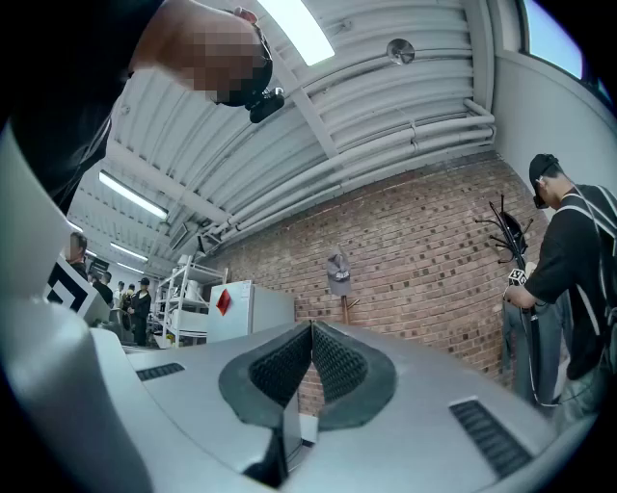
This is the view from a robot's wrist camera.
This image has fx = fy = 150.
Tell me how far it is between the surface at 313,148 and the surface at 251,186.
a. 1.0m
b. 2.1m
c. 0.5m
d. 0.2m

a

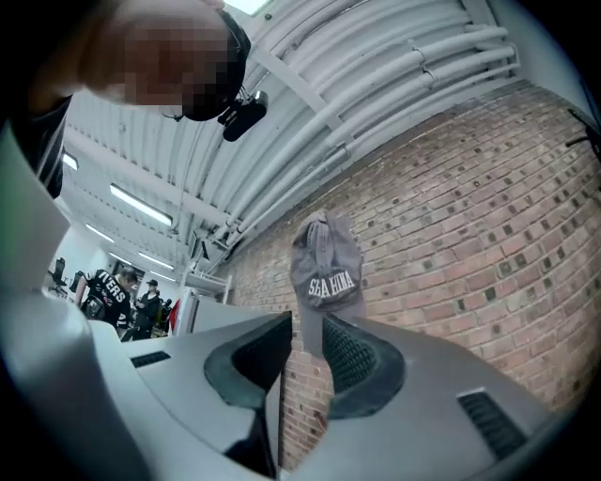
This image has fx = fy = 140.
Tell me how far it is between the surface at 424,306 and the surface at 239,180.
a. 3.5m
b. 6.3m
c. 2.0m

c

